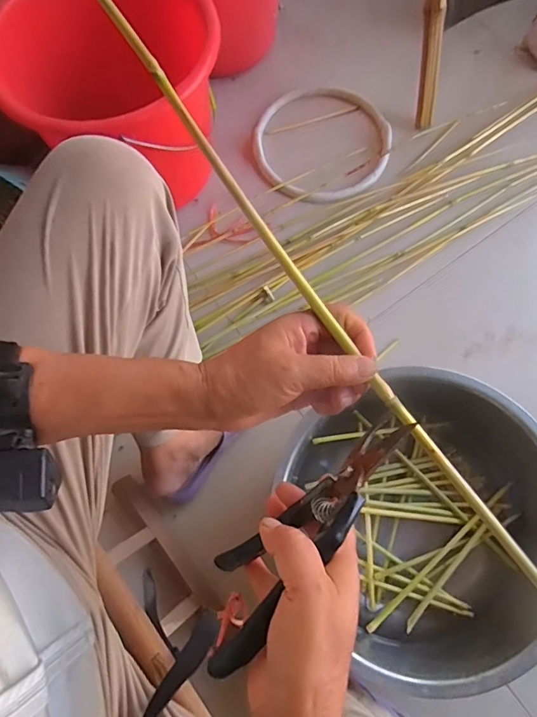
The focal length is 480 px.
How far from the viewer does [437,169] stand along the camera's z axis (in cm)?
91.9

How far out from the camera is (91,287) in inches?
15.68

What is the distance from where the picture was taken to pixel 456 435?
733 mm

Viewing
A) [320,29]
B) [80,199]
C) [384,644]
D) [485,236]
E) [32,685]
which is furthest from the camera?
[320,29]

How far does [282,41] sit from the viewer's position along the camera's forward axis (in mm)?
1047

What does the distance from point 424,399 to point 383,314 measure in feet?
0.617

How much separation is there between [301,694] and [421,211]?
2.742 ft

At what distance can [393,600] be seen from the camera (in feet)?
2.180

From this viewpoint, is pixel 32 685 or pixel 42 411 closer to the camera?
pixel 32 685

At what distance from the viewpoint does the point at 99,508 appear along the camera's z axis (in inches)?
17.42

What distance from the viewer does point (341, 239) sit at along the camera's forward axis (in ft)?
2.873

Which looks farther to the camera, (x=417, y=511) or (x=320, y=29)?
(x=320, y=29)

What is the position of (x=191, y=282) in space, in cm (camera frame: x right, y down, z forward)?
(-13.6, -13.4, 85.3)

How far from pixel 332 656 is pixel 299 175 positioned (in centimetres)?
83.4

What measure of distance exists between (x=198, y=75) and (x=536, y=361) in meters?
0.704

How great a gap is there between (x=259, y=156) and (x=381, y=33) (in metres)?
0.603

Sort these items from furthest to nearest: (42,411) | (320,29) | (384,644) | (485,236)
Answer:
(320,29) → (485,236) → (384,644) → (42,411)

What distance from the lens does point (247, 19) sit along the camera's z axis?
0.894 meters

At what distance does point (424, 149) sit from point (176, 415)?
843 millimetres

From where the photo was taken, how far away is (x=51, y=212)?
382 mm

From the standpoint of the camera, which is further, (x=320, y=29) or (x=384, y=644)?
(x=320, y=29)

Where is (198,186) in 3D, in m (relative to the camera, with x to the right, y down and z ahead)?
(-0.131, -0.323, 0.907)

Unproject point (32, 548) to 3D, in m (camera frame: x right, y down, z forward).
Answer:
(-0.166, 0.133, 0.339)
